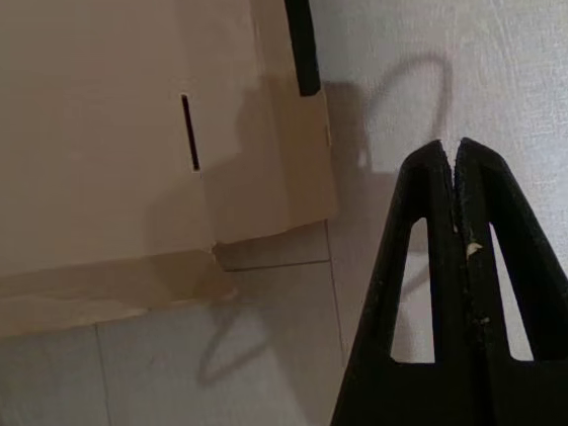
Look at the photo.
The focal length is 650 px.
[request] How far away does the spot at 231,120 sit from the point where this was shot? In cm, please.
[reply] 37.2
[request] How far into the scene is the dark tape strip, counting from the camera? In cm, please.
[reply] 38.0
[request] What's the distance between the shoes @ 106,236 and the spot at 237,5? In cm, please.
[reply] Can't see any shoes
